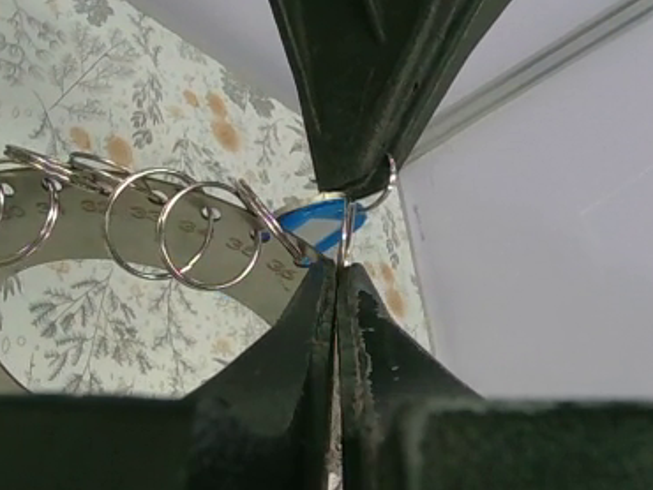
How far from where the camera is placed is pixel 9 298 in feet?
1.575

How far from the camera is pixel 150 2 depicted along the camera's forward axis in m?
0.808

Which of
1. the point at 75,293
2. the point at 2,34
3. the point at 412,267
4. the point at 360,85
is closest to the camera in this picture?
the point at 360,85

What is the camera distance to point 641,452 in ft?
0.109

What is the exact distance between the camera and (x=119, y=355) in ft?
1.734

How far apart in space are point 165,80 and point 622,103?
1.860ft

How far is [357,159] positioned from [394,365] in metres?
0.076

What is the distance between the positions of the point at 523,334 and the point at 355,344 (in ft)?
2.627

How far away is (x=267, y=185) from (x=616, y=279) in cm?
41.8

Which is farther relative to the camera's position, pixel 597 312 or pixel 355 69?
pixel 597 312

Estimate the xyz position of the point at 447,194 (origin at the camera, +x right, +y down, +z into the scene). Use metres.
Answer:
(0.178, -0.075, 1.013)

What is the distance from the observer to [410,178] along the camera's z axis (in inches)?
42.24

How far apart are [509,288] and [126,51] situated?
21.40 inches

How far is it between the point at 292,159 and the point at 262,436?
0.810 metres

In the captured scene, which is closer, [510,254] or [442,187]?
[510,254]

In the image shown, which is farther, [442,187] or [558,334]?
[442,187]

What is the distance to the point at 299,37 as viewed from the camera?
171 millimetres

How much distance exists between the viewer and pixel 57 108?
1.917ft

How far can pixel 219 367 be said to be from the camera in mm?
604

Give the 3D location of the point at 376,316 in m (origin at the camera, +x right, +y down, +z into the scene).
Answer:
(0.008, 0.011, 0.112)

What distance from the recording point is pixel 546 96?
3.106 feet

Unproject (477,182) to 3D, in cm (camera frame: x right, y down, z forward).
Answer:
(21.7, -9.0, 98.4)

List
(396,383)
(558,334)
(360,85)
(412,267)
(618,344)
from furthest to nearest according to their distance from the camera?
(412,267)
(558,334)
(618,344)
(360,85)
(396,383)
